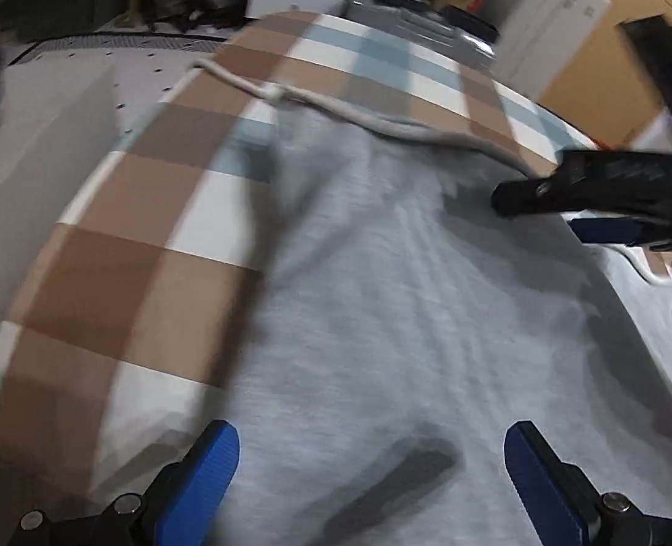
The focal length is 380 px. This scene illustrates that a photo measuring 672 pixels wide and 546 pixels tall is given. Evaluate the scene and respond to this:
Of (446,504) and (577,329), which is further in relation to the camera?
(577,329)

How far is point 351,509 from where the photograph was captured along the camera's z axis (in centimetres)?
10.3

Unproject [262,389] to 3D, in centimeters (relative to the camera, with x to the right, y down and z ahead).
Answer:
(-2.5, 3.8, 12.1)

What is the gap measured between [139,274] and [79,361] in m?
0.049

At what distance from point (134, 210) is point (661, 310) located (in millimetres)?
362

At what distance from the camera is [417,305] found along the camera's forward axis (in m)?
0.146

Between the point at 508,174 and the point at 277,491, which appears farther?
the point at 508,174

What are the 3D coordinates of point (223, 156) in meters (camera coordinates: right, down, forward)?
(-0.067, -0.070, 0.211)

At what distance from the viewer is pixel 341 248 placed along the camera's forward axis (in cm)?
15.2

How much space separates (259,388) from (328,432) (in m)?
0.027

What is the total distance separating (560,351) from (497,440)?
5.9 cm

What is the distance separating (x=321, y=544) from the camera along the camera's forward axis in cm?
9.6

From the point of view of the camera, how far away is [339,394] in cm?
12.2

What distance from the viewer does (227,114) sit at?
234 millimetres

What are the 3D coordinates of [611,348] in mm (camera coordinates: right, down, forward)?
(142, 35, 155)

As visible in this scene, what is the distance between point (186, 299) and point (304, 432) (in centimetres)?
8.2

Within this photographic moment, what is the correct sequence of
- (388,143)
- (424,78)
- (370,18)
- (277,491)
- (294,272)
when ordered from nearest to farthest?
1. (277,491)
2. (294,272)
3. (388,143)
4. (424,78)
5. (370,18)

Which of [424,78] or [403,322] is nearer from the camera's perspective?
[403,322]

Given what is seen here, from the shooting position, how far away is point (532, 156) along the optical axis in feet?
1.072

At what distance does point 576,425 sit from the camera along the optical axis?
0.133 metres

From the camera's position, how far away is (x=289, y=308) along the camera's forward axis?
0.445 ft

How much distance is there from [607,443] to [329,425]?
13.2cm

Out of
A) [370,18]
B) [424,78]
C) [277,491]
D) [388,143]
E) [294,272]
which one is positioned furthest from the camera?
[370,18]
